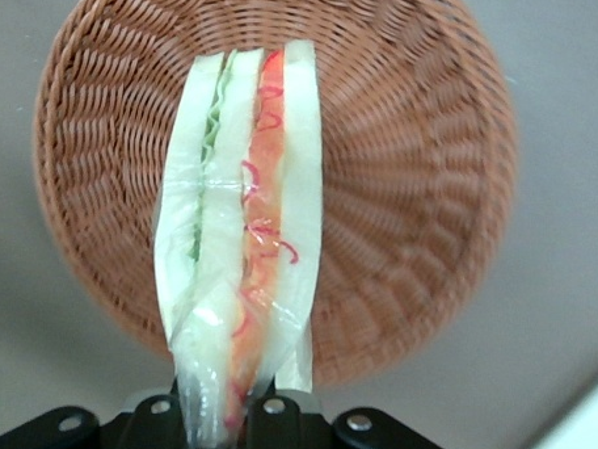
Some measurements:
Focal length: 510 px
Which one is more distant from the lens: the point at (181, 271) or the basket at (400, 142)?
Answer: the basket at (400, 142)
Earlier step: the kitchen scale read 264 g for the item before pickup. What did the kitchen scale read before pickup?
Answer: 264 g
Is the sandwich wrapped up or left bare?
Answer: wrapped in clear plastic
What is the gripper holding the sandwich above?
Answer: a round woven basket
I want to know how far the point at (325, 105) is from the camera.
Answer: 0.328 m
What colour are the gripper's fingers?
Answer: black
